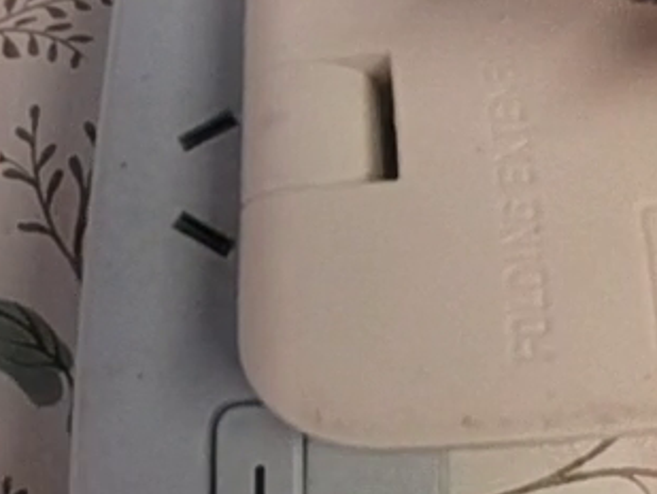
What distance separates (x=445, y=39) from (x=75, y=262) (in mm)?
70

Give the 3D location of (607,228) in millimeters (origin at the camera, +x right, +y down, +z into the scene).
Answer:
(28, -1, 70)

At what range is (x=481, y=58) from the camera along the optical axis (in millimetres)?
76

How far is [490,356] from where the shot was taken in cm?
6.8

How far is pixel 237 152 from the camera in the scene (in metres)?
0.090

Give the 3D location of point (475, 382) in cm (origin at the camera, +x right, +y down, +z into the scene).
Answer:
(1.4, 1.3, 6.8)

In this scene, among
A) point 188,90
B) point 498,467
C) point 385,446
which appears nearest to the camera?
point 385,446

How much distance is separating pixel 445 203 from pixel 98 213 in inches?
1.68

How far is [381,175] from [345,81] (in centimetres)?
1.1

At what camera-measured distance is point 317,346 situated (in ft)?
0.235

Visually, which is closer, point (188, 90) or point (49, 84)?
point (188, 90)

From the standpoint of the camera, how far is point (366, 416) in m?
0.069

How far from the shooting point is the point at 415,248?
72 mm

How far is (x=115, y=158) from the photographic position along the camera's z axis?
89mm

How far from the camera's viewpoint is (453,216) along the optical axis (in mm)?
72

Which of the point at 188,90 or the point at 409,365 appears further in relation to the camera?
the point at 188,90

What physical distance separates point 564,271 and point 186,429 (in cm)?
4.5

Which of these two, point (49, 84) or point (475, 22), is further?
point (49, 84)

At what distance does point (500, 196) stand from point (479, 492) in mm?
60

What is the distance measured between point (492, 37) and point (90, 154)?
0.072 meters

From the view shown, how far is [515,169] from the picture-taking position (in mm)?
72

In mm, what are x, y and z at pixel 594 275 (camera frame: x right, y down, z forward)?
(26, 3, 69)

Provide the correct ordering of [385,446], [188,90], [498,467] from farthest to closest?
[498,467] → [188,90] → [385,446]
